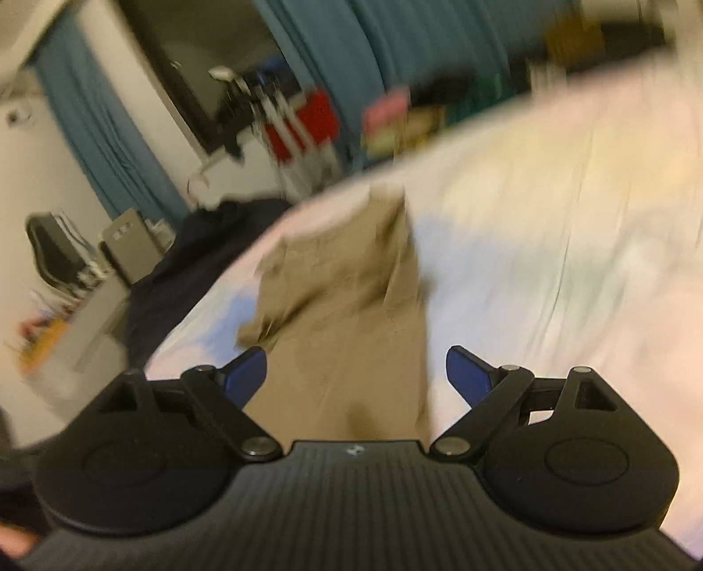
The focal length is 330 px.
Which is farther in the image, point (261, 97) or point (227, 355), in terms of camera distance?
point (261, 97)

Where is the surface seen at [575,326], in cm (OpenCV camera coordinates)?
(16.8, 3.2, 20.6)

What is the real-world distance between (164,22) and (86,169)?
106.8 centimetres

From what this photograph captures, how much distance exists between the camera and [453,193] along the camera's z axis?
1.386ft

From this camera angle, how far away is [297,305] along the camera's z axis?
41.2 centimetres

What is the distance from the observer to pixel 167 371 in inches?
19.17

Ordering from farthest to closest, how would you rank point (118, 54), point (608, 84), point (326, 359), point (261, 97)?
point (118, 54), point (261, 97), point (608, 84), point (326, 359)

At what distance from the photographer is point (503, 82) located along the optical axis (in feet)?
3.035

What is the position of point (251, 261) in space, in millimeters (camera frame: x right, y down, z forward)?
(-189, -44, 605)

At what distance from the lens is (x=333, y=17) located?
1137mm

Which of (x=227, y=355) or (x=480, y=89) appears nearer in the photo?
(x=227, y=355)

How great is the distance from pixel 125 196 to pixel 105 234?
0.775m

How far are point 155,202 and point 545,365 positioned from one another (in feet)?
7.200

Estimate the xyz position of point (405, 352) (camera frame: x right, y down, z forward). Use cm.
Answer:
(4.7, 5.8, 28.0)

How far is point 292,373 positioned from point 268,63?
5.705ft

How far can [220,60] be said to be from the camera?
1456 mm

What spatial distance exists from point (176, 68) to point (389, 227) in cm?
194.0

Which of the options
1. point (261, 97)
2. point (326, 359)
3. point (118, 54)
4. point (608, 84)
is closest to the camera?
point (326, 359)

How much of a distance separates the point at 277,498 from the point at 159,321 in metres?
0.649

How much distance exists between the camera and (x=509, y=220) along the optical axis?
33.3 cm

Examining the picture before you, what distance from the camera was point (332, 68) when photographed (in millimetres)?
1281

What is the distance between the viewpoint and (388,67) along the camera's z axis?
1.288m

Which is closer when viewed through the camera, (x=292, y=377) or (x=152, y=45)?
(x=292, y=377)
